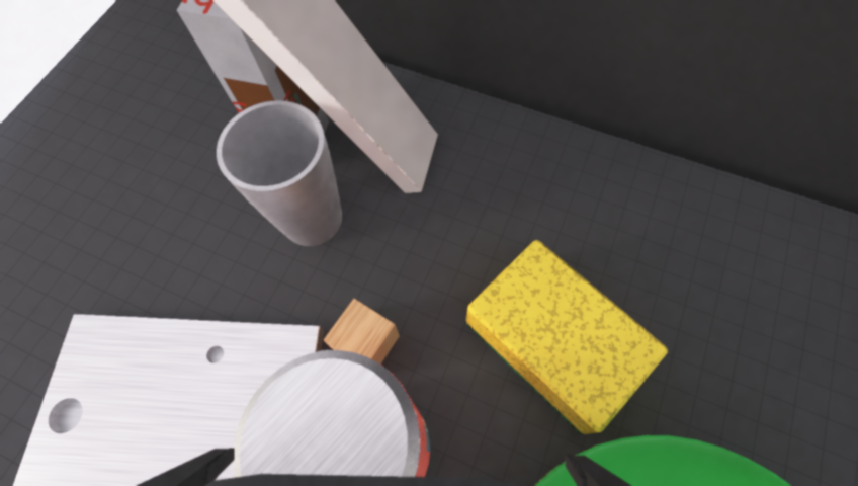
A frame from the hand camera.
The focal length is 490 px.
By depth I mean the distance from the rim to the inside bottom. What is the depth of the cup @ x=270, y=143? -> 8.4 centimetres.
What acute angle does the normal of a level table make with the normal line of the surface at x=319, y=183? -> 86°.
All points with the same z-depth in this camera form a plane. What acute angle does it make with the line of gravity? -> 66°.
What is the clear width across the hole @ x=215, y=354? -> 1.1 centimetres.
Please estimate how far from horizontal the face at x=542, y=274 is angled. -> 0°.
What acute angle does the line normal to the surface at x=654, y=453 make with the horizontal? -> 33°.
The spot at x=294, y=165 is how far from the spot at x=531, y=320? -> 17.8 centimetres.
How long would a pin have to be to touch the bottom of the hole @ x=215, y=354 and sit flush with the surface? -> 0.6 centimetres.
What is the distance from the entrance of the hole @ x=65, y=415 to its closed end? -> 0.8 centimetres.
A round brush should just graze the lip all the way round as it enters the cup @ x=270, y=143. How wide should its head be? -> 5.2 centimetres.
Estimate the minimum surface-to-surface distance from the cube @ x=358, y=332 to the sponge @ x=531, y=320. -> 4.2 centimetres.
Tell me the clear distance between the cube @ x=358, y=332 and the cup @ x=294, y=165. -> 5.3 centimetres.
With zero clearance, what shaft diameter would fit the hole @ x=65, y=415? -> 2.0 centimetres.
